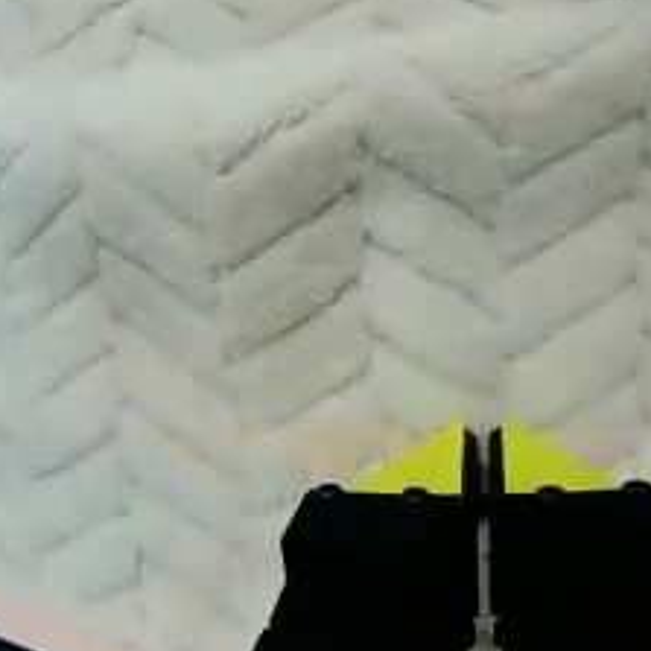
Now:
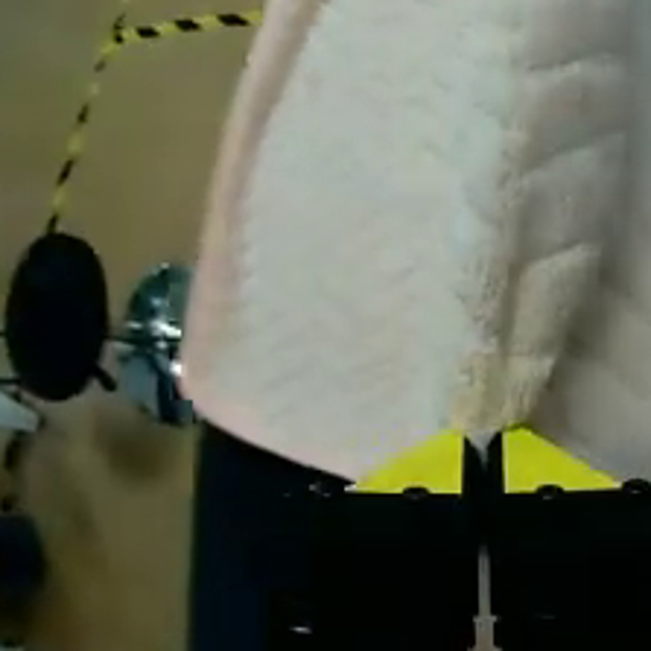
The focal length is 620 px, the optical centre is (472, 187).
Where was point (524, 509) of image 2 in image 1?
on the gripper
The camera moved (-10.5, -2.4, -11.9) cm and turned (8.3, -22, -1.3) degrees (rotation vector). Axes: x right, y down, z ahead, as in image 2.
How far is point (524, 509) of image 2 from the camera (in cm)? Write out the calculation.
In image 1: it moves with the camera, so can't triangulate
Depth ≈ 7.8 cm
